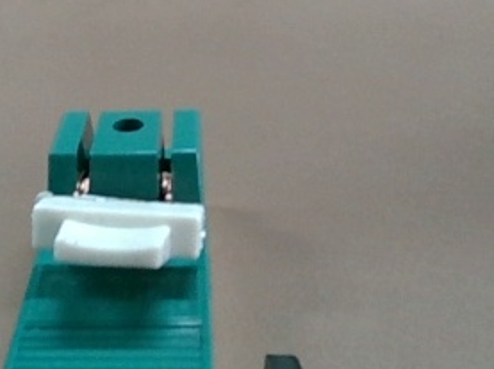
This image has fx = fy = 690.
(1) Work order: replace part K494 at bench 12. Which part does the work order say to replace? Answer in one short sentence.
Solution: The part to replace is K494.
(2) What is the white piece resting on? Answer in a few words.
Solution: The green plastic object
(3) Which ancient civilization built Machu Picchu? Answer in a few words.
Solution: The Inca
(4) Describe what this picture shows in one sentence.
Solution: A green plastic object with a white piece across it is seen against a plain brownish surface, with a small dark item at the bottom edge.
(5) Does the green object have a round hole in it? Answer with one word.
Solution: Yes
